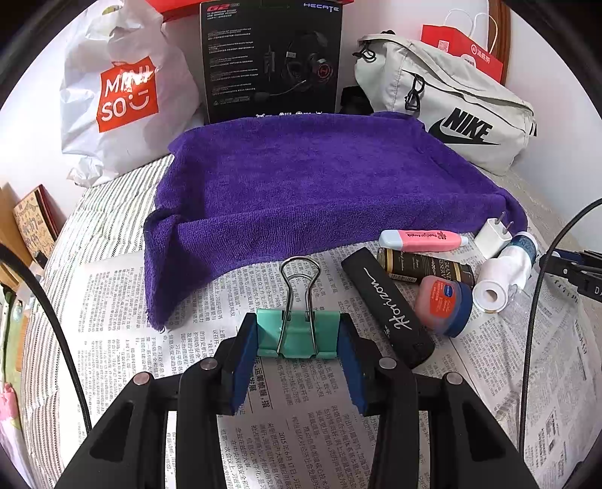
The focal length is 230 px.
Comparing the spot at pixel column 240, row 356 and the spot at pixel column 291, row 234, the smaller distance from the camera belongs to the spot at pixel column 240, row 356.
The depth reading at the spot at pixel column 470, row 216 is 0.164 metres.
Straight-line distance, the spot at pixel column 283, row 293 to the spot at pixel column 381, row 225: 0.081 metres.
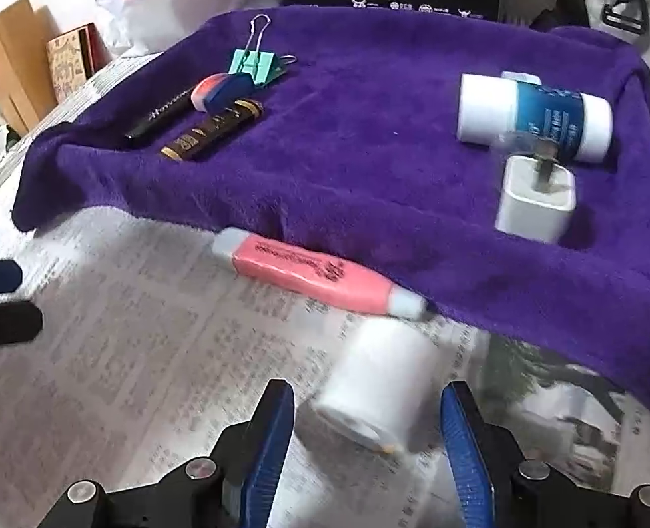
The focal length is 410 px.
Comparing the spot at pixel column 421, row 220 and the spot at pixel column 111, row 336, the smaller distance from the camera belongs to the spot at pixel column 421, row 220.
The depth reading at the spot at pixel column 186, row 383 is 0.141 metres.
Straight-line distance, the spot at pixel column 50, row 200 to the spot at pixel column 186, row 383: 0.167 metres.
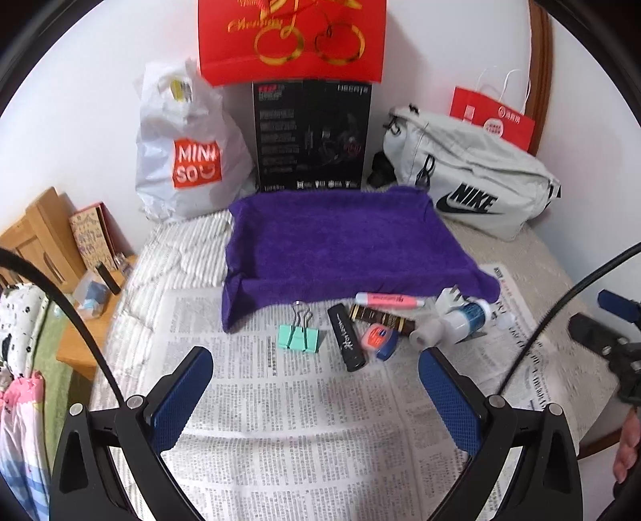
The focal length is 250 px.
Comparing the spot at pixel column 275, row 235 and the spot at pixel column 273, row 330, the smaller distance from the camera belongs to the spot at pixel column 273, row 330.
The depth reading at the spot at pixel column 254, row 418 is 0.201 metres.
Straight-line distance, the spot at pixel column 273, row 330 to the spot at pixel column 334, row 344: 0.071 metres.
